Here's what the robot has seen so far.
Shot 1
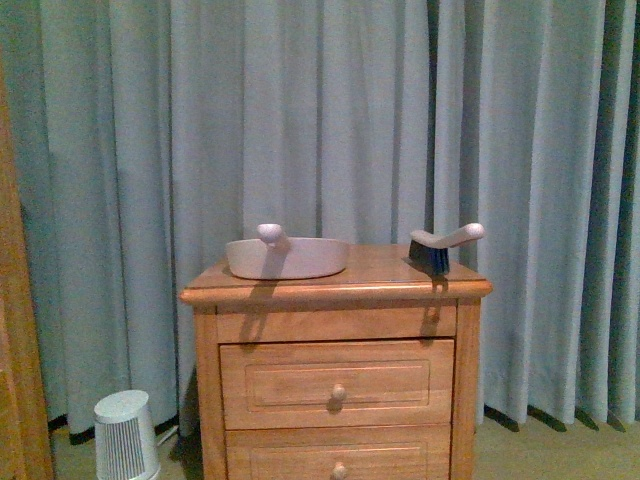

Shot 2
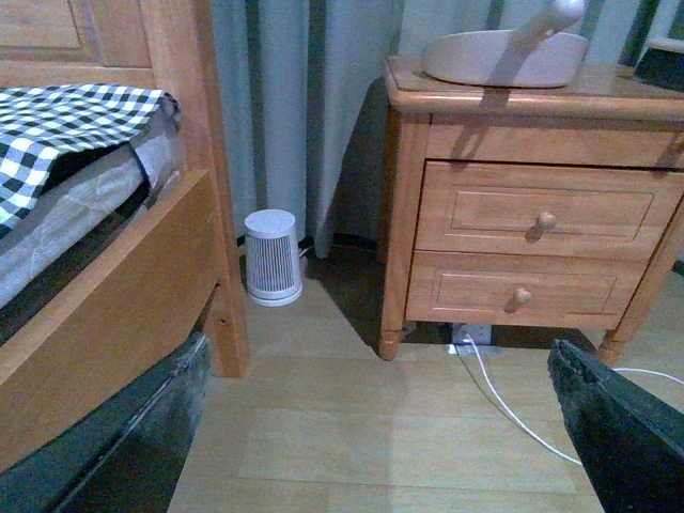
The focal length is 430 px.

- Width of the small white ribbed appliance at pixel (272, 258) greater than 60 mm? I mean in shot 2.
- yep
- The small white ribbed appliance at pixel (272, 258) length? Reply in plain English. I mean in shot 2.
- Roughly 226 mm.
